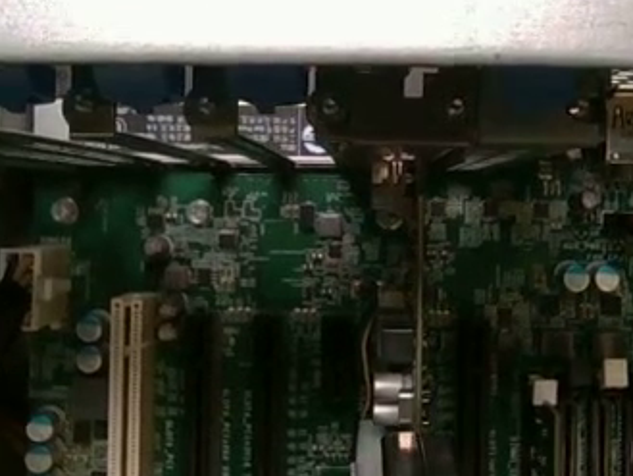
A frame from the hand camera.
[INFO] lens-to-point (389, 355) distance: 170 mm
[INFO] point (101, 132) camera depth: 129 mm
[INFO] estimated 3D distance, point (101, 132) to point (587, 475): 179 mm
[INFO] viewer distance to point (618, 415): 227 mm
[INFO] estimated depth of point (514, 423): 232 mm
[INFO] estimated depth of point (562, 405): 226 mm
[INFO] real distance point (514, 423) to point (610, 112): 97 mm
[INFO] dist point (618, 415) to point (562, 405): 18 mm
